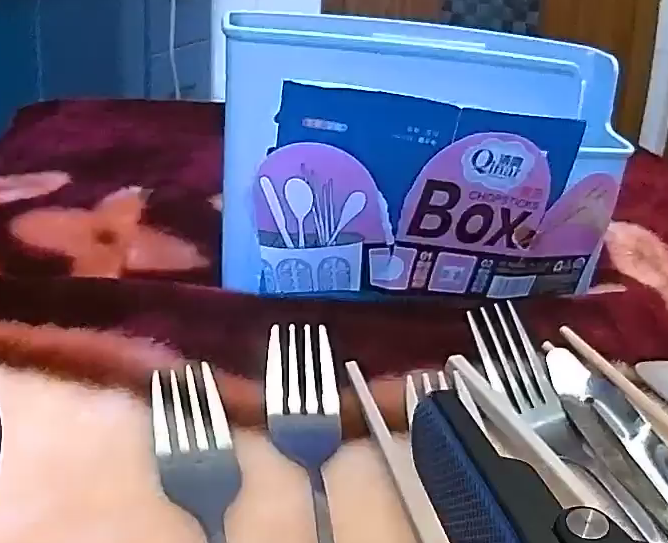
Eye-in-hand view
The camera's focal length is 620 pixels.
Q: Depth to pixel [36, 265], please.
A: 0.29 m
Q: Pixel [537, 51] nearer to the lens than pixel [62, 500]? Write 1 for yes and 0 for no.
A: 0
Q: Checking: how far is pixel [181, 484] from my camera right now?
A: 0.17 m
